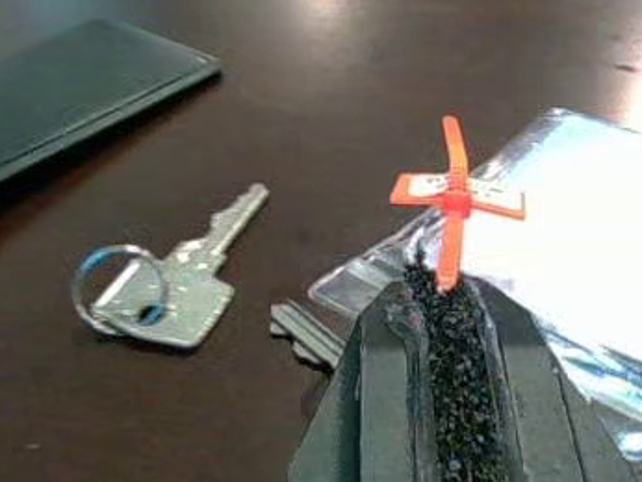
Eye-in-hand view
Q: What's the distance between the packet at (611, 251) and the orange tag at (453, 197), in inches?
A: Looks like 2.8 in.
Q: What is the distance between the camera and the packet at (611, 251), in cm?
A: The packet at (611, 251) sits about 16.7 cm away.
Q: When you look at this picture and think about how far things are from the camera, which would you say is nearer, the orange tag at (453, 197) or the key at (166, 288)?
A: Looks like the orange tag.
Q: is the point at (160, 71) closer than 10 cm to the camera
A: No
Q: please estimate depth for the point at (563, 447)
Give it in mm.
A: Roughly 74 mm.
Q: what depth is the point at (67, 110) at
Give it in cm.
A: I'd estimate 22.5 cm.
